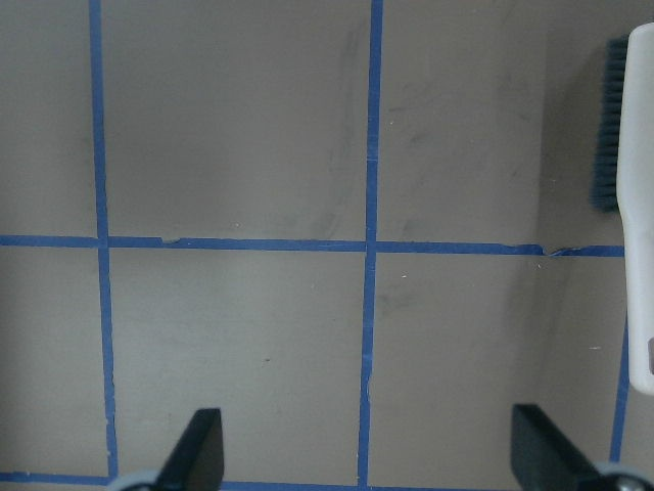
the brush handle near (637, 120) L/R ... right
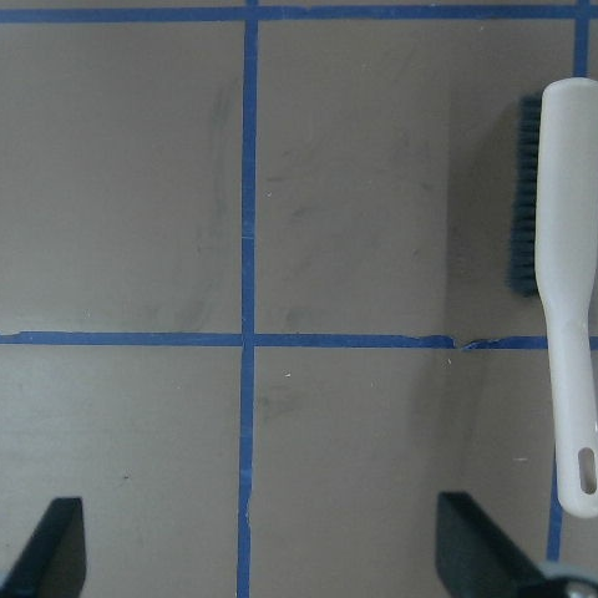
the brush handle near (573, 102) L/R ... right
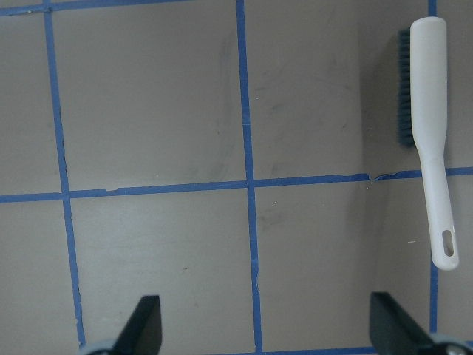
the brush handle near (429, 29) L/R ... right
